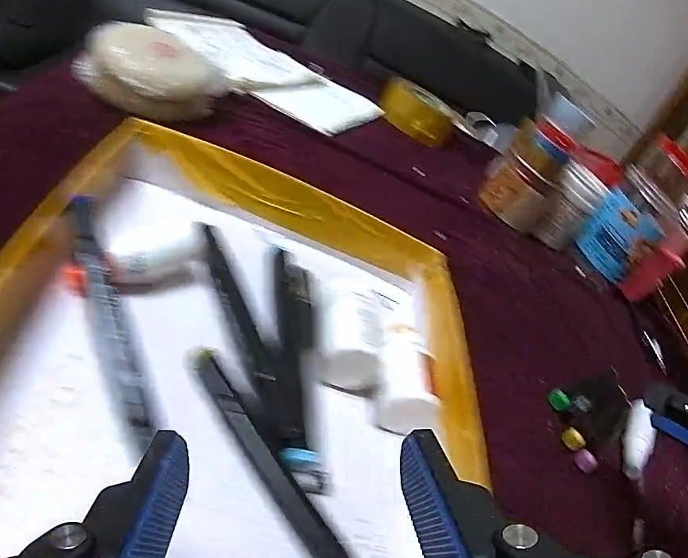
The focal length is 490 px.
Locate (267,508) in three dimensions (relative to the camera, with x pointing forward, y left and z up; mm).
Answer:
(190, 31, -97)

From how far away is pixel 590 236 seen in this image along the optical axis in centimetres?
60.8

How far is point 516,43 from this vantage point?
63.95 inches

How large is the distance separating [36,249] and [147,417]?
0.305 ft

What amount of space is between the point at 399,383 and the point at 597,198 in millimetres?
489

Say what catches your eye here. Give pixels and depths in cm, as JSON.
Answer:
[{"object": "yellow tape roll", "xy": [418, 110], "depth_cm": 64.1}, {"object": "yellow-rimmed tray", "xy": [446, 301], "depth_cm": 30.7}]

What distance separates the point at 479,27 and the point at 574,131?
3.934ft

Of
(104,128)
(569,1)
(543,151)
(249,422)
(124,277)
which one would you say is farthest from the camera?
(569,1)

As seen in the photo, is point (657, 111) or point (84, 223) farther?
point (657, 111)

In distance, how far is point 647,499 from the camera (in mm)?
349

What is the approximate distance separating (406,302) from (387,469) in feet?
0.462

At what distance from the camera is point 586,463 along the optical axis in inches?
12.71

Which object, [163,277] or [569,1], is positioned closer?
[163,277]

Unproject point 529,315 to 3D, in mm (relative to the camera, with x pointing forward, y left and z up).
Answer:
(453, -180, -33)

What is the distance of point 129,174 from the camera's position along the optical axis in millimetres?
297

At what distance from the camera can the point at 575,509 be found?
0.960 ft

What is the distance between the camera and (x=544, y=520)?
0.885 ft

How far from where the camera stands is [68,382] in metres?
0.183
